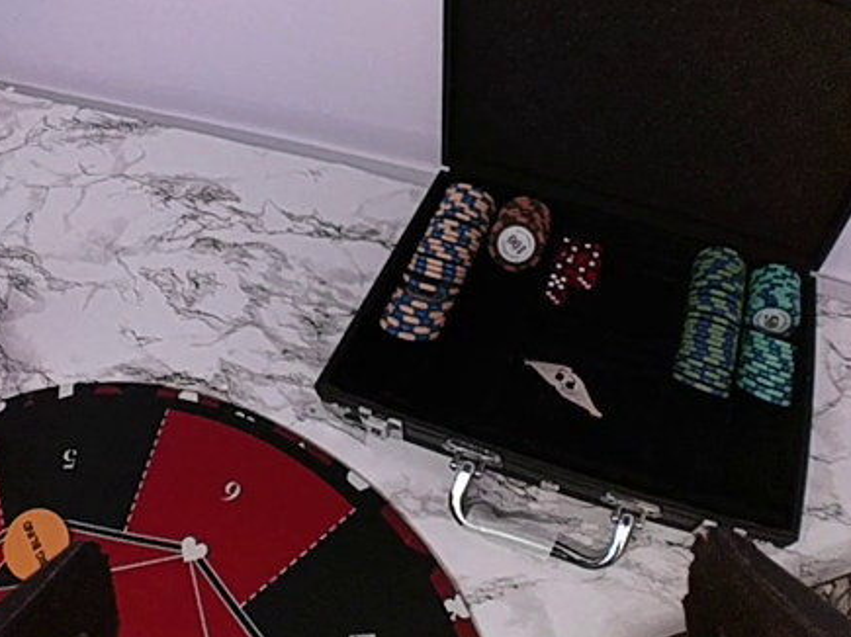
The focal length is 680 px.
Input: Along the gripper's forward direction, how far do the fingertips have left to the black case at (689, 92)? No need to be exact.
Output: 33cm
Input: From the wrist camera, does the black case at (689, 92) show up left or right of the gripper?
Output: right
